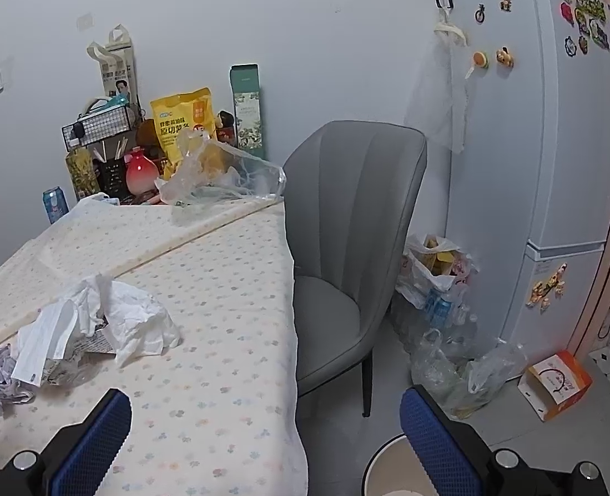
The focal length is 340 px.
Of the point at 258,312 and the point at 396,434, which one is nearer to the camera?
the point at 258,312

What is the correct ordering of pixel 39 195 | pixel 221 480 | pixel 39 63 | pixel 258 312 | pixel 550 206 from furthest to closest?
pixel 39 195, pixel 39 63, pixel 550 206, pixel 258 312, pixel 221 480

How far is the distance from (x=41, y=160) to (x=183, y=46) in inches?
29.10

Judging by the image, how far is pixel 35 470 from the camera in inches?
1.86

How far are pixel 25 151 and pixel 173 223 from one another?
3.283ft

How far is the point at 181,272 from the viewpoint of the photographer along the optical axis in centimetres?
50.2

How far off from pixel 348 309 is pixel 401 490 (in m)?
0.487

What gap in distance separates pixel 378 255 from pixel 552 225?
57.6cm

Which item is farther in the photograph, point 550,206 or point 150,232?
point 550,206

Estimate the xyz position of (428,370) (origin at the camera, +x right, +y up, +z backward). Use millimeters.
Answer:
(417, -386, -1021)

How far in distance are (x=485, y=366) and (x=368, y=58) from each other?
110.1 cm

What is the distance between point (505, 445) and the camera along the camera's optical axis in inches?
33.98

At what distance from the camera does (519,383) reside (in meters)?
1.078

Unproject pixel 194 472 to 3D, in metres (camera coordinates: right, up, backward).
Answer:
(-0.083, -0.173, -0.213)

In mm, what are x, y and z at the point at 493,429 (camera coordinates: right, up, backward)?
(680, -593, -935)

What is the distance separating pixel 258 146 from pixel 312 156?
0.777ft

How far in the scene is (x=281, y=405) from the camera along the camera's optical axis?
28.4 cm

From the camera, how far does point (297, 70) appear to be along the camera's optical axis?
3.569ft

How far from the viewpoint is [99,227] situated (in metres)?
0.660

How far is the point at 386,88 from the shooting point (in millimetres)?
1143

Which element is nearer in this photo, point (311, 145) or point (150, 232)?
point (150, 232)

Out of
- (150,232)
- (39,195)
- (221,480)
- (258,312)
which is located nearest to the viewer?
(221,480)

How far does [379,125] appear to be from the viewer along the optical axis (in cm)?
87.2
